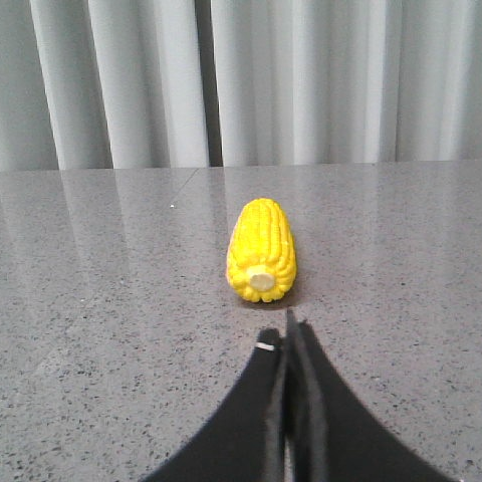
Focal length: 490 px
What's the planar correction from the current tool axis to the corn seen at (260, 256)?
left by 17 millimetres and down by 67 millimetres
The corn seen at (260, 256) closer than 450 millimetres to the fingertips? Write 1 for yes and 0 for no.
1
